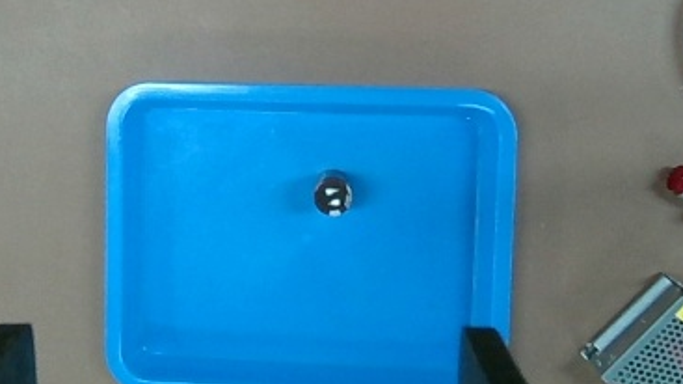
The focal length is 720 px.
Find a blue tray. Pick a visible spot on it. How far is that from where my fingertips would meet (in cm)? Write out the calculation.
Where the fingertips would meet: pixel (247, 366), depth ≈ 16.4 cm
Blue tray: pixel (242, 295), depth ≈ 62.4 cm
Forward = object depth − fingertip depth = 62.4 − 16.4 = 46.0 cm
Right of the fingertips ≈ -3.3 cm
Down from the fingertips ≈ 11.2 cm
Distance = √(forward² + right² + down²) = √(46.0² + (-3.3)² + 11.2²) = 47.5 cm
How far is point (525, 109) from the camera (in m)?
0.606
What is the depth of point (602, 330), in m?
0.608
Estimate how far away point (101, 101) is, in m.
0.626
